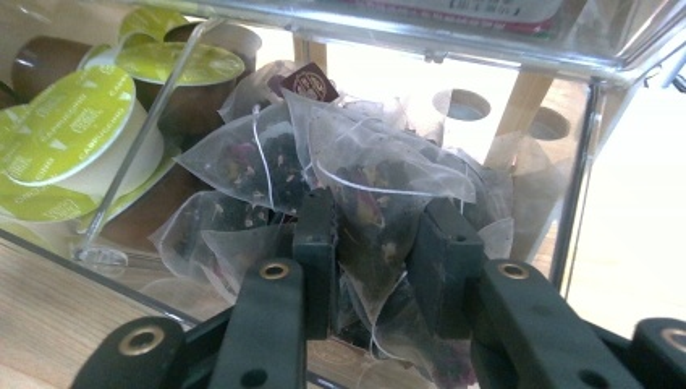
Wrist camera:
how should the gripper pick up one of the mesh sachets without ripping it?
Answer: close the jaws gently around the sachet and lift it slowly so the thin mesh doesn't tear.
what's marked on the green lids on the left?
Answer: small repeated pale lettering
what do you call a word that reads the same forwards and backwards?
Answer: it's called a palindrome.
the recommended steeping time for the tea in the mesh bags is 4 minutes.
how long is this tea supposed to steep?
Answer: it's supposed to steep for 4 minutes.
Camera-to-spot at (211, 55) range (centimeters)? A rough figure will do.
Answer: 16
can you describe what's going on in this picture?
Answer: a dark two-jawed gripper is reaching toward a clear plastic compartment full of see-through mesh tea bags. to the left, behind a clear divider, are some pods with green lids. the container is sitting on a light wooden surface.
